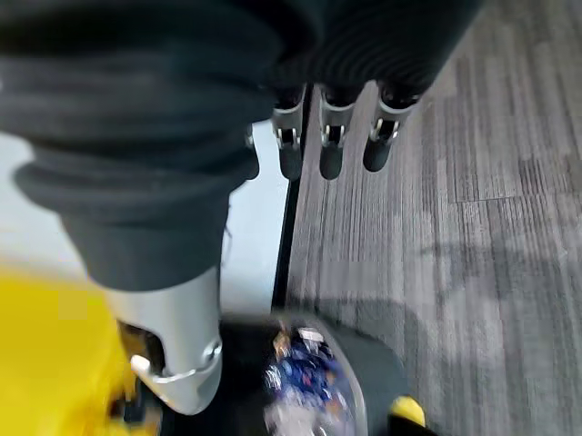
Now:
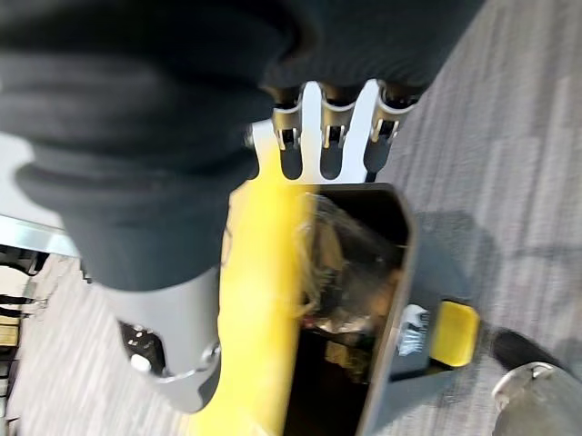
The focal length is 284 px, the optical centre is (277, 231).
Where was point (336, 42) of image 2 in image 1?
on the gripper
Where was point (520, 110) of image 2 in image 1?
[410, 187]
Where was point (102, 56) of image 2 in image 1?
on the gripper
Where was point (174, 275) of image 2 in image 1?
on the gripper
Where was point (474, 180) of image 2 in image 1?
[383, 254]
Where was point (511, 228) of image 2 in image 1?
[427, 302]
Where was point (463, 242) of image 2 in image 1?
[386, 321]
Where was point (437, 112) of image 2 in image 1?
[339, 188]
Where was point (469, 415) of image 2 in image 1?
out of view
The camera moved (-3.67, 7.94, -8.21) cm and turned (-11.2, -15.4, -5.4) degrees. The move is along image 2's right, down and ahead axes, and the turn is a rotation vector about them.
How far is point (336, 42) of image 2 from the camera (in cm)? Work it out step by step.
In image 1: it moves with the camera, so can't triangulate
Depth ≈ 6.7 cm
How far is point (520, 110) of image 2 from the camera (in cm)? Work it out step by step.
In image 1: (410, 187)
Lens distortion: small
Without the rotation = (410, 187) rotated by (11.2, 15.4, 5.4) degrees = (539, 133)
Parallax in y = 133 − 110 = 23 px
Pixels from centre = 133 − 231 = -98 px
Depth = (focal length × move down − pixels from centre × move ahead) ÷ parallax = (284 × 7.94 − (-98) × (-8.21)) ÷ 23 = (2254.96 − 804.58) ÷ 23 = 1450.38 ÷ 23 = 63.1 cm
